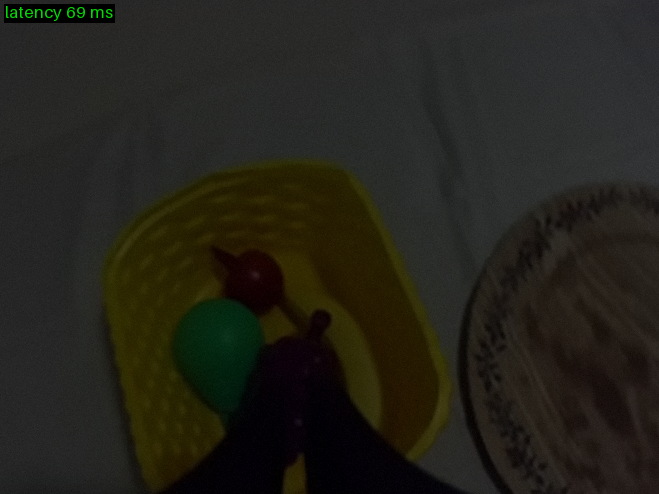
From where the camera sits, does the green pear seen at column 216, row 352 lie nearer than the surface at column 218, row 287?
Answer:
yes
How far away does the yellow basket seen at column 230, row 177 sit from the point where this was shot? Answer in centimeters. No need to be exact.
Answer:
I'd estimate 39 cm.
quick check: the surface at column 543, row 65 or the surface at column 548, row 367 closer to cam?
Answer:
The surface at column 548, row 367 sits closer.
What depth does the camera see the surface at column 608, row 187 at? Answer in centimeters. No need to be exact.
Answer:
The surface at column 608, row 187 sits about 46 cm away.
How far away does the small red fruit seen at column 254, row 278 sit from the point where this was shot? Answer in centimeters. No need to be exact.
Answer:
It's about 42 cm away.
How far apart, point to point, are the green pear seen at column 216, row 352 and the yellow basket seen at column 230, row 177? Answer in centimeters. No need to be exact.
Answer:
Looks like 13 cm.
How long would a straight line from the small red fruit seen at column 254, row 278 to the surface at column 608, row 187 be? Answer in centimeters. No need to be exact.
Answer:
Around 33 cm, point to point.
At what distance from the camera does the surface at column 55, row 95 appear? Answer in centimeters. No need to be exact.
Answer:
53 cm, roughly.
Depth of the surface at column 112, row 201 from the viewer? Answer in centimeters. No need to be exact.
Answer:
52 cm, roughly.
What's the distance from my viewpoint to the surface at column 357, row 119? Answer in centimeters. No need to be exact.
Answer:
The camera is 54 cm from the surface at column 357, row 119.
